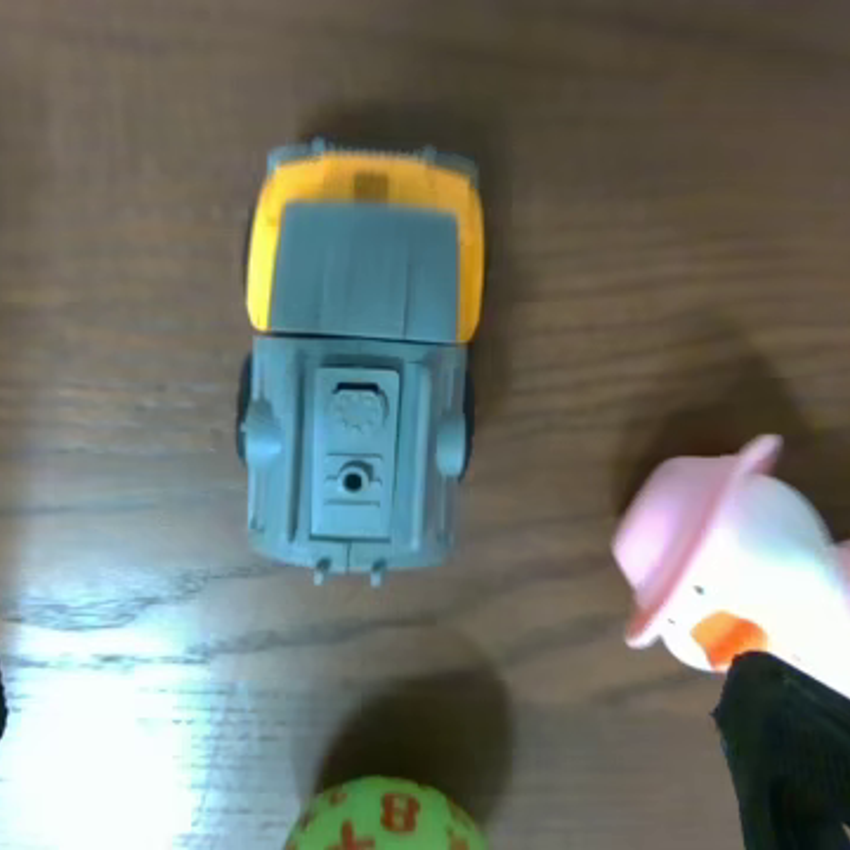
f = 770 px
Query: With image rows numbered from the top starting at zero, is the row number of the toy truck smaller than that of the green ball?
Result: yes
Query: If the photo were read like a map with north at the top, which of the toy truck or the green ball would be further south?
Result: the green ball
